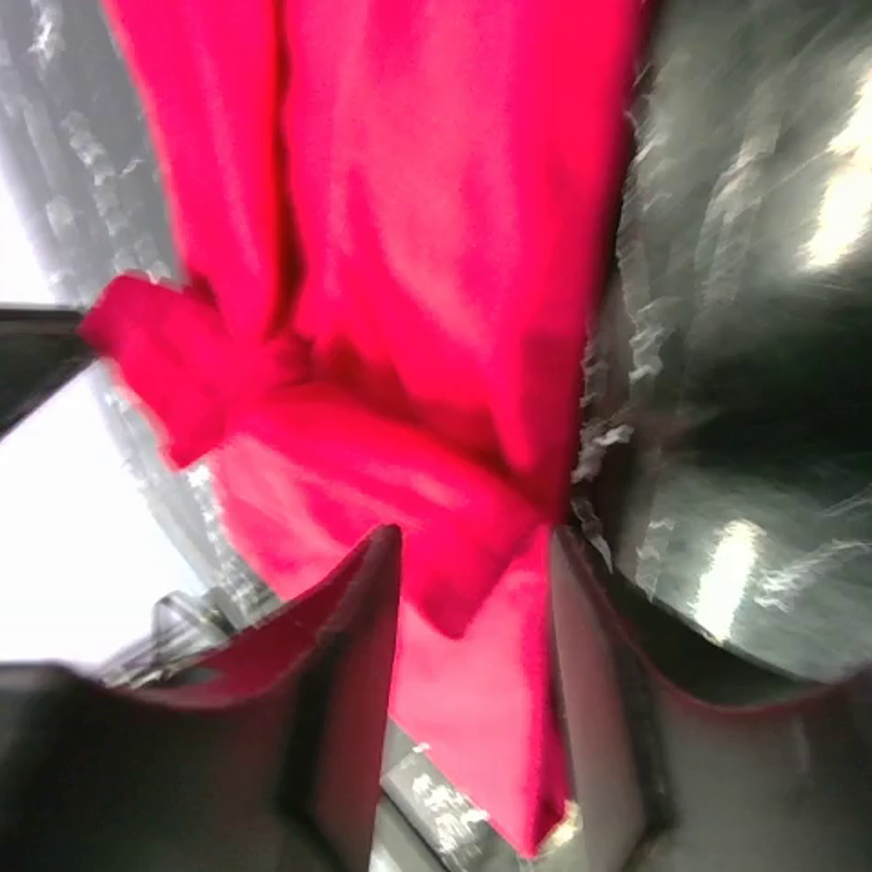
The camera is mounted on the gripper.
axial distance tip to the red cloth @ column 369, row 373: 6.1 centimeters
the red cloth L/R of the fingertips: Left
